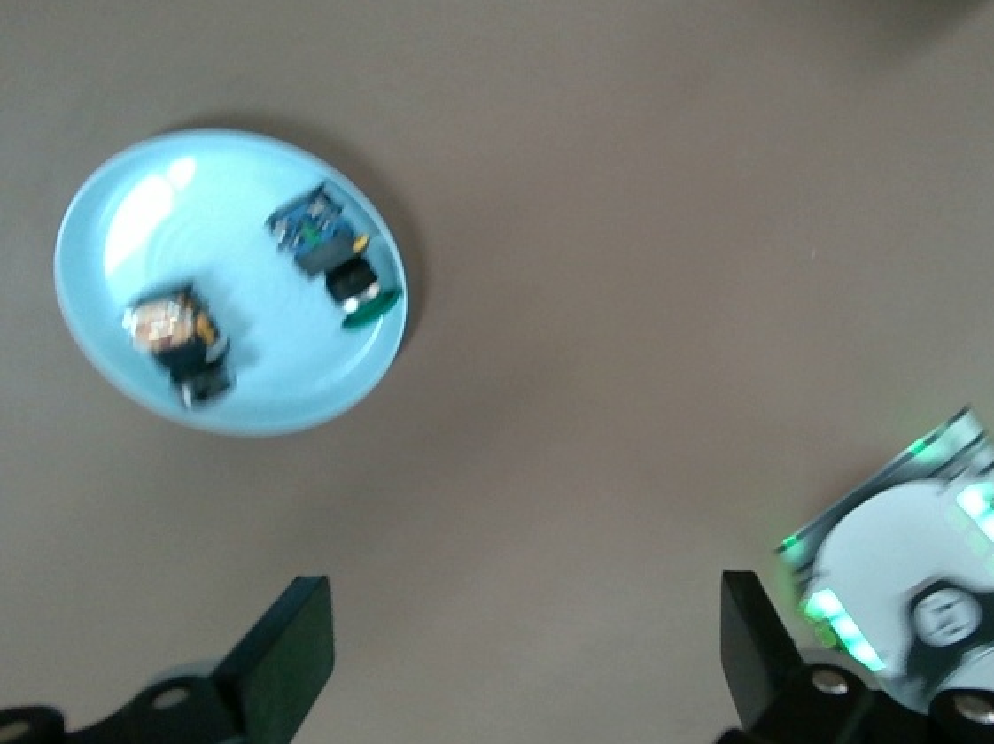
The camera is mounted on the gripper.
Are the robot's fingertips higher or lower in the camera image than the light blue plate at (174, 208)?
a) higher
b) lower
b
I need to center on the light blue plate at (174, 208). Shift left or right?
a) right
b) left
b
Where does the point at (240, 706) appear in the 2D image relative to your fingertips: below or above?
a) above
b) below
b
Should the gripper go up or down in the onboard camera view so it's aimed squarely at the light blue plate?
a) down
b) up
b
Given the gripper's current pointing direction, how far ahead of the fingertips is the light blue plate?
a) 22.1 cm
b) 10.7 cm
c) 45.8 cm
a
